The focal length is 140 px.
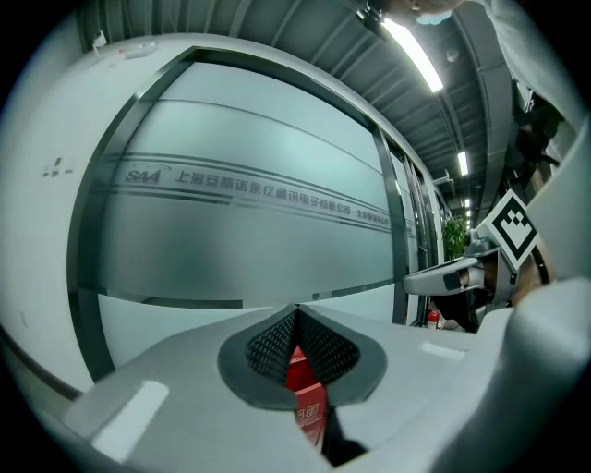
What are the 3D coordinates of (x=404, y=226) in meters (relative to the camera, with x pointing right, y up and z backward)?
(0.972, 0.071, -1.062)

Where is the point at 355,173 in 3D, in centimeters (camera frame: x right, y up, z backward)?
(46.4, 47.9, -98.4)

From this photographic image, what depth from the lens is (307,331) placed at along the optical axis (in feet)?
0.284

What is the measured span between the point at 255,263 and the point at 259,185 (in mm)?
362

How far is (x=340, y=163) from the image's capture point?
923 millimetres

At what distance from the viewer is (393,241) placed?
1109mm

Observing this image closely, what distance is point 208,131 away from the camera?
536 mm

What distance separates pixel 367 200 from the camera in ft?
3.275

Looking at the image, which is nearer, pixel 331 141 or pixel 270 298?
pixel 270 298

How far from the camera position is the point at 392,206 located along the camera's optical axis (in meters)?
1.146

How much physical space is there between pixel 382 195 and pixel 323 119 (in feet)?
2.766

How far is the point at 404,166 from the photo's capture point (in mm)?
1624

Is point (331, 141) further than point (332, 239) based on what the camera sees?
Yes

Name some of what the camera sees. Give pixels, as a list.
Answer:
- red box (305, 397)

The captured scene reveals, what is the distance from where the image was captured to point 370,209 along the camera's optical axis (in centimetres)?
100.5

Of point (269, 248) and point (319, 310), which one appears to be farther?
point (269, 248)

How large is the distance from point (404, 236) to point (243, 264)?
129.3cm

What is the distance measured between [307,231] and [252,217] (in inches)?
11.16
